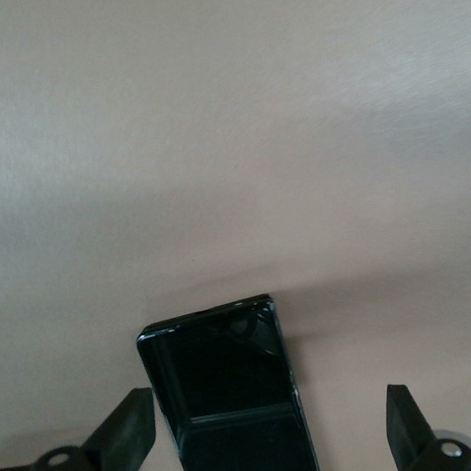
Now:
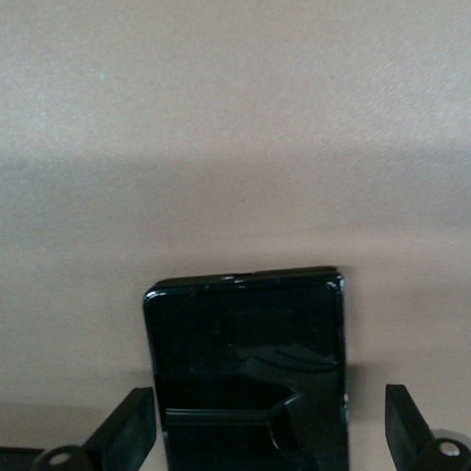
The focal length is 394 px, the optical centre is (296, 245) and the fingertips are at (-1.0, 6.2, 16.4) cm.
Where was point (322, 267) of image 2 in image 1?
[259, 296]
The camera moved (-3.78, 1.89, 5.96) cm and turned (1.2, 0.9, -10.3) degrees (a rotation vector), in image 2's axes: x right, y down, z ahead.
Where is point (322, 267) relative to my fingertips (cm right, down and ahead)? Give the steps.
Match in image 1: (259, 296)
Lens distortion: small
Corrected for the turn = (259, 296) rotated by (-1.2, -0.9, 10.3) degrees = (243, 296)
Disparity in x = 243 − 322 = -79 px
Pixels from centre = 243 − 296 = -53 px
Depth = (focal length × move right − pixels from centre × move ahead) ÷ disparity = (394 × (-3.78) − (-53) × 5.96) ÷ (-79) = (-1489.32 − (-315.88)) ÷ (-79) = -1173.44 ÷ (-79) = 14.9 cm
Right of the camera = (x − centre x) × depth ÷ focal length = (322 − 296) × 14.9 ÷ 394 = 1.0 cm
Down from the camera = (y − centre y) × depth ÷ focal length = (267 − 245) × 14.9 ÷ 394 = 0.8 cm
From the fingertips = (right, down, depth) − fingertips = (1.0, 0.8, 14.9) − (-1.0, 6.2, 16.4) = (2.0, -5.4, -1.5) cm
Between the fingers? no
